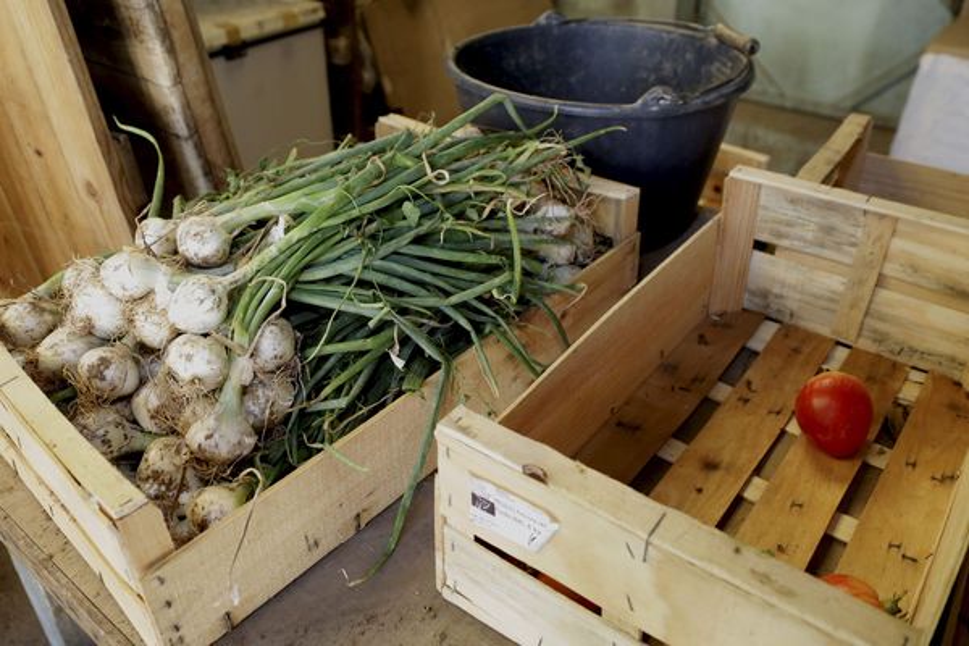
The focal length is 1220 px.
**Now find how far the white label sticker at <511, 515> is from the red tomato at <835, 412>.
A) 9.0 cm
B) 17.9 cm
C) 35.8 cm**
C

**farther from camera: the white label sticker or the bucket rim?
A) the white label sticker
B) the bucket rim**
B

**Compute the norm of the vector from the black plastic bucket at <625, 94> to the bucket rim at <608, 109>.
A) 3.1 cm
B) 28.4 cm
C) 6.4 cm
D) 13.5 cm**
B

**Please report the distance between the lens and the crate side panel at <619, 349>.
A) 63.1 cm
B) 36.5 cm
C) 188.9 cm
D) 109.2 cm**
D

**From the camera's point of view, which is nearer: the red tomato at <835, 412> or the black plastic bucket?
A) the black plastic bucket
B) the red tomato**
B

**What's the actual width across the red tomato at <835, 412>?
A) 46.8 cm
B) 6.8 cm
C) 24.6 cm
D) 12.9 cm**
B

